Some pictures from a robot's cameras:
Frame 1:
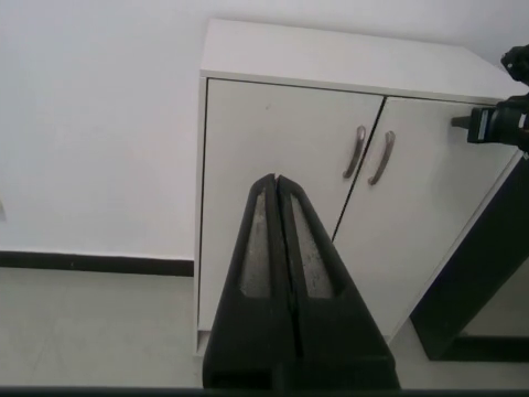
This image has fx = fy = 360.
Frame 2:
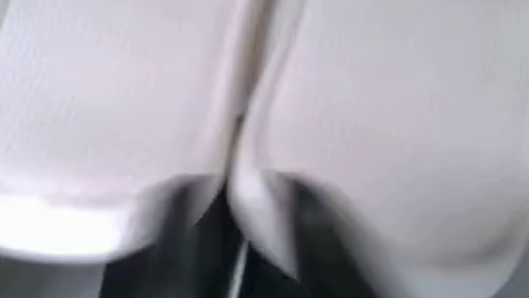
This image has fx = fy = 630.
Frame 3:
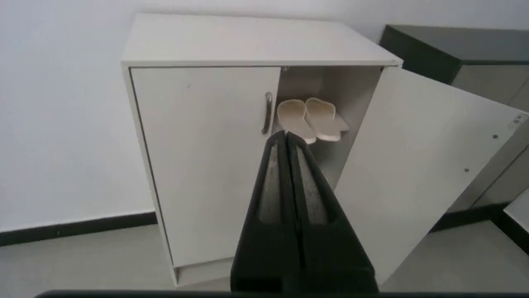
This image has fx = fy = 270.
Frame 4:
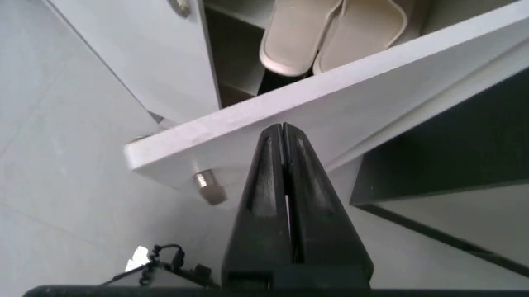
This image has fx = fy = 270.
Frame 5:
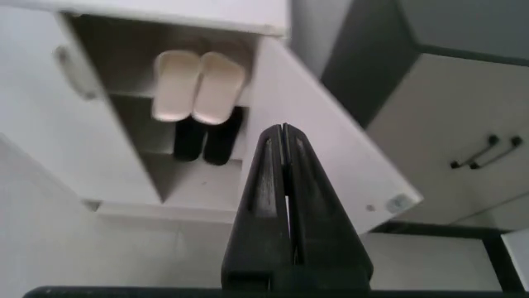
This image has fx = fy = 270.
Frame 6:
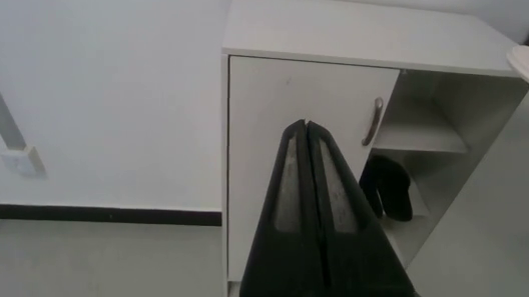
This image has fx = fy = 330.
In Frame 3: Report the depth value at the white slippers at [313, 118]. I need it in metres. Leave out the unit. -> 0.657
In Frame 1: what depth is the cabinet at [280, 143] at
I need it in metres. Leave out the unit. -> 0.508
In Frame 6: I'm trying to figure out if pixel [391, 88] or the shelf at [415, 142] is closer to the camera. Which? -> pixel [391, 88]
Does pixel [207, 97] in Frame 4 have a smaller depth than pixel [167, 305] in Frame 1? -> yes
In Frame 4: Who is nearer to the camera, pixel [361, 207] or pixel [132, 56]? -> pixel [132, 56]
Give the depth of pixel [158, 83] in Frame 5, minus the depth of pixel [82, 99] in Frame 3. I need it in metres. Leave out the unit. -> -0.087
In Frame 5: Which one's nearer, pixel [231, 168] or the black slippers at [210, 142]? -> black slippers at [210, 142]
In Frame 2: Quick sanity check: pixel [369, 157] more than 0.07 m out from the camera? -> yes
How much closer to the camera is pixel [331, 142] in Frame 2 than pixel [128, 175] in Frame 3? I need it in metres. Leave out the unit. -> 0.667
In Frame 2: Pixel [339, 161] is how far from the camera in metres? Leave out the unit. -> 0.166
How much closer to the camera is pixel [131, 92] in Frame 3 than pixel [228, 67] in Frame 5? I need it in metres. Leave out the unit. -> 0.198
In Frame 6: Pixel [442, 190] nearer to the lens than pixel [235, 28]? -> no
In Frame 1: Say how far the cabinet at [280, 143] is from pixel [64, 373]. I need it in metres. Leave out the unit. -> 0.768
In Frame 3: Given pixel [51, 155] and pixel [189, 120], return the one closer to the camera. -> pixel [189, 120]
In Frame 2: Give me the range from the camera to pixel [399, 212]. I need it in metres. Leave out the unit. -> 0.162
